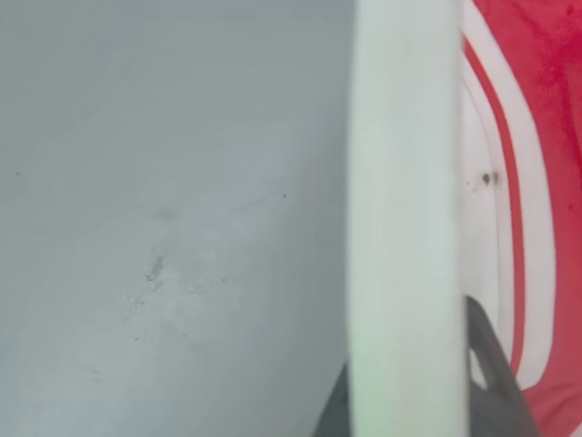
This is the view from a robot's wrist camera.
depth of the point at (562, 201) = 194 mm
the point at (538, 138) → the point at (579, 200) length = 27 mm
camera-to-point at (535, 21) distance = 197 mm
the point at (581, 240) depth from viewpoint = 190 mm
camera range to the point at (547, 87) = 197 mm
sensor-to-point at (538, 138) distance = 199 mm
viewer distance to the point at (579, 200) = 191 mm
